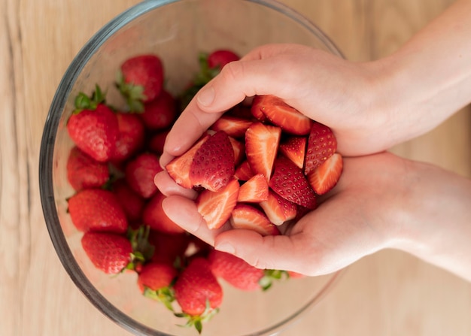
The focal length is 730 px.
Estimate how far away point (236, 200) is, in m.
0.41
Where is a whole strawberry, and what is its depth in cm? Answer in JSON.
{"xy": [97, 211], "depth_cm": 41.3}
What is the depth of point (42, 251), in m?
0.43
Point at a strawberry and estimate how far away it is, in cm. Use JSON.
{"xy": [198, 293], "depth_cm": 42.0}
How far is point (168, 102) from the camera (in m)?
0.45
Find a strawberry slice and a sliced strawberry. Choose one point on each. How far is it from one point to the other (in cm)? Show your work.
Strawberry slice: at (283, 115), depth: about 41.6 cm
Sliced strawberry: at (213, 163), depth: about 39.3 cm
Gap in the image plane: about 4.8 cm
Depth gap = 41.6 - 39.3 = 2.3 cm
Straight-line distance = sqrt(gap in the image plane^2 + depth gap^2) = sqrt(4.8^2 + 2.3^2) = 5.3 cm
